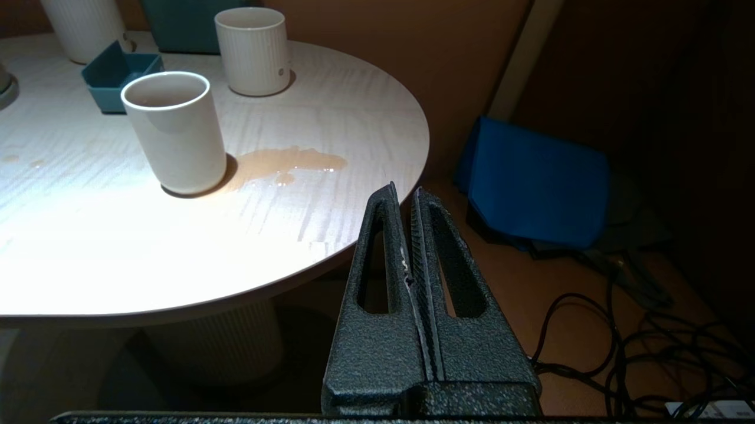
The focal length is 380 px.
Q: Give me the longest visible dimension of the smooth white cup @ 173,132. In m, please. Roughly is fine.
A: approximately 0.12 m
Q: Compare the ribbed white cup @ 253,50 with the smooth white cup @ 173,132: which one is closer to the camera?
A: the smooth white cup
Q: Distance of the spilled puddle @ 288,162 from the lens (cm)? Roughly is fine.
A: approximately 43 cm
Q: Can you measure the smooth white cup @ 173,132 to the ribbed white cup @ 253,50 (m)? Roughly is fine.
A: approximately 0.23 m
